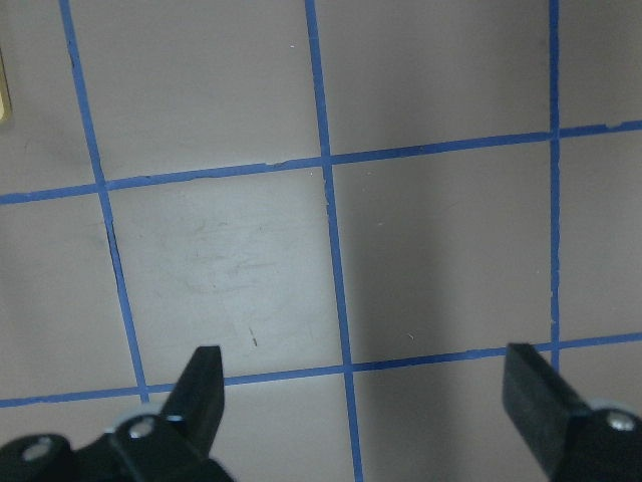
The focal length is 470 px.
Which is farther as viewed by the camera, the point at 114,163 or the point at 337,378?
the point at 337,378

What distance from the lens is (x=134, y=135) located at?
488mm

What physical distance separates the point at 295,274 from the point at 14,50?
14.37 inches

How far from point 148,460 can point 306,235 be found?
1.400ft

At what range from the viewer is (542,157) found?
49.7 centimetres

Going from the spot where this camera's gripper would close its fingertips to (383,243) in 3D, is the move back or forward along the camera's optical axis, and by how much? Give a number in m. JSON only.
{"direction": "forward", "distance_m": 0.356}

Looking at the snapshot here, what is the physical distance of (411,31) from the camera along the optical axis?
47.0 centimetres

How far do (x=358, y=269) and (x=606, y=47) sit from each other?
342 millimetres

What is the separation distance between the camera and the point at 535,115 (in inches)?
19.24

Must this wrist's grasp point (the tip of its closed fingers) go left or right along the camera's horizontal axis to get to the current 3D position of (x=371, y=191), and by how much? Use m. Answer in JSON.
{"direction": "right", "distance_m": 0.034}

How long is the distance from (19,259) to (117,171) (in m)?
0.152

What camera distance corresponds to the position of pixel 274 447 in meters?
0.567

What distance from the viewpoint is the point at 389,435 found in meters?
0.565

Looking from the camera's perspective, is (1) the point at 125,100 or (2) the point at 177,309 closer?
(1) the point at 125,100

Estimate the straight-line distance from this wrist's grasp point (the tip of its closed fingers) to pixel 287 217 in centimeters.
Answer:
35.9

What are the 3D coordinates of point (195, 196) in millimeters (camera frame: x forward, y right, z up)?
(502, -144, 46)

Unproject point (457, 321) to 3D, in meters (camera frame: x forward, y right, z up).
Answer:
(0.535, 0.147, -0.094)

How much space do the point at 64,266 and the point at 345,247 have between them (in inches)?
12.24

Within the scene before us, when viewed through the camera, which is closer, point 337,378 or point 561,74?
point 561,74

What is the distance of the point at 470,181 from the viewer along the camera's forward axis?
502 mm

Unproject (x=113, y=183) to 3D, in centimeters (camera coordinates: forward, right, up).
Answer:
(49.8, -22.9, 6.0)

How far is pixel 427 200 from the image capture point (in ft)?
1.659

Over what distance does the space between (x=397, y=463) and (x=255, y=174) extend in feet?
1.270

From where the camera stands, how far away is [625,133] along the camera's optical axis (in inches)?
19.42

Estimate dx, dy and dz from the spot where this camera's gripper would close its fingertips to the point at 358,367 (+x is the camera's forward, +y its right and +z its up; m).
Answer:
(0.387, 0.023, -0.110)
